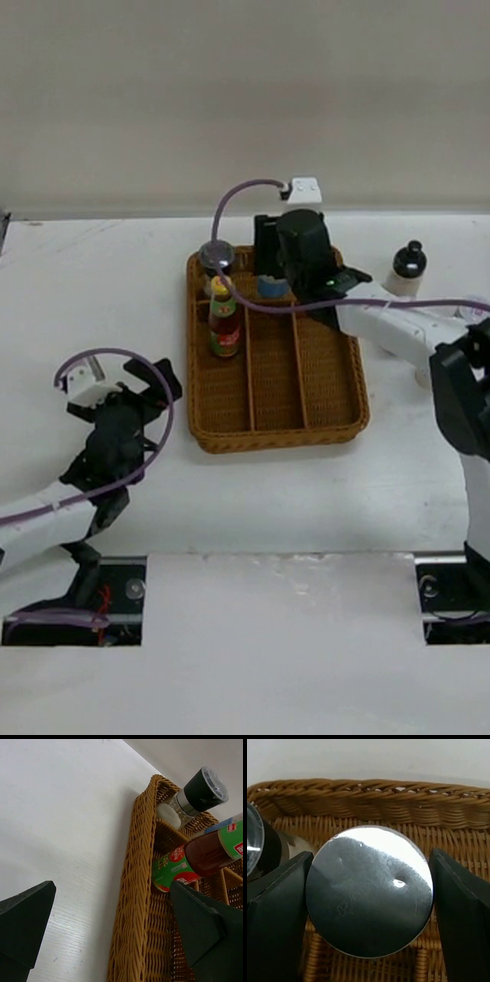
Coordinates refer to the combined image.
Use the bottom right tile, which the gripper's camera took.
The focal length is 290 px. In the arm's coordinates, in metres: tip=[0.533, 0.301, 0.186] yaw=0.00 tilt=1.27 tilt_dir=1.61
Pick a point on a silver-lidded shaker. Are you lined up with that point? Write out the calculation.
Silver-lidded shaker: pixel (369, 895)
Where the gripper would land if lowered straight down: (371, 857)
Offset right in the image ≈ 0.004 m
Offset up in the image ≈ -0.022 m
Image right, in the arm's axes = (cos(yaw), sin(yaw)) = (cos(0.00), sin(0.00)) = (1.000, 0.000)
Image up, in the arm's axes = (-sin(yaw), cos(yaw)) = (0.000, 1.000)
Move = offset right × image right + offset up × image up = 0.004 × (1.000, 0.000) + (-0.022) × (0.000, 1.000) = (0.004, -0.022) m
Target = tip + move = (0.533, 0.301) + (0.004, -0.022) = (0.537, 0.279) m
Length of the move = √(0.004² + (-0.022)²) = 0.022 m
Lined up (within 0.02 m)? 0.022 ≥ 0.02, so no
